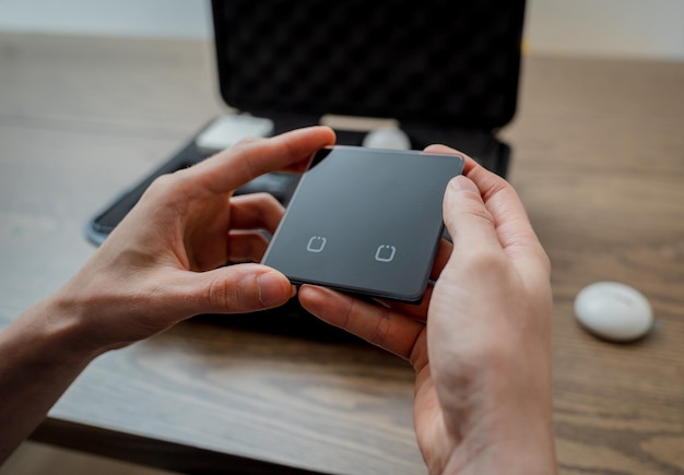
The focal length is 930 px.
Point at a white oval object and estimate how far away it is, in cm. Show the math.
Pixel: (614, 311)
Edges: (575, 299), (652, 323)
Size in the image = √((652 - 575)² + (323 - 299)²) = 81 px
Real size ≈ 5.6 cm
Depth = focal length × real size / size in the image = 930 × 5.6 / 81 = 64.3 cm
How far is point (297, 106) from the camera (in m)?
0.820
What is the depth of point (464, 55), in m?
0.752
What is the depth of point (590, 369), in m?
0.622
